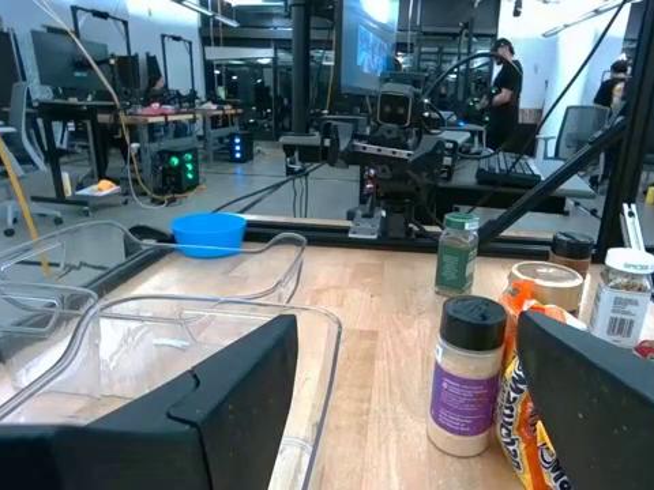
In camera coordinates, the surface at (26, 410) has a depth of 0.369 m.
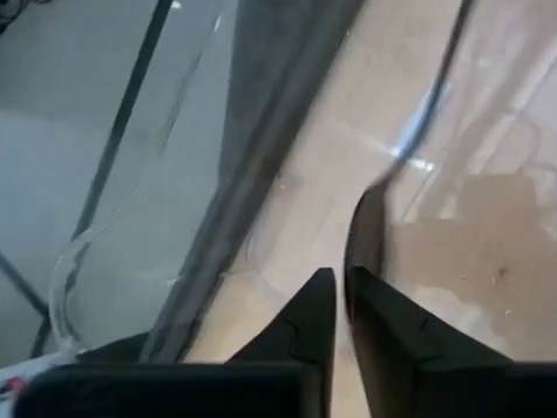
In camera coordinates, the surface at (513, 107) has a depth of 0.157 m.
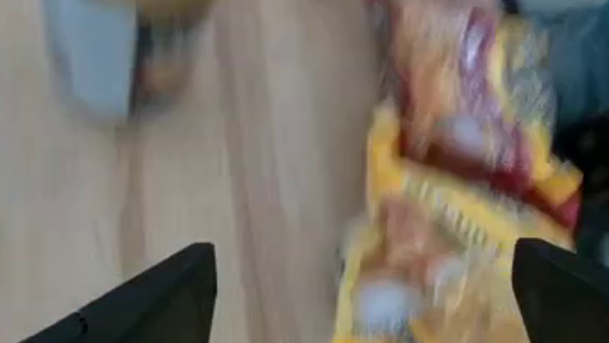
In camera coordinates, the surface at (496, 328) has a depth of 0.201 m.
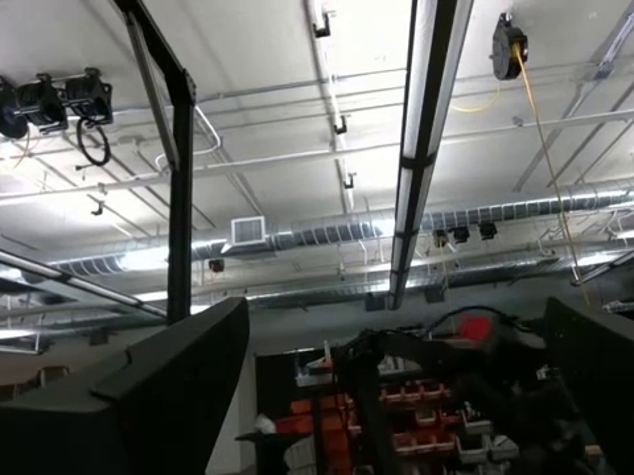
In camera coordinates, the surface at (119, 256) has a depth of 3.948 m.
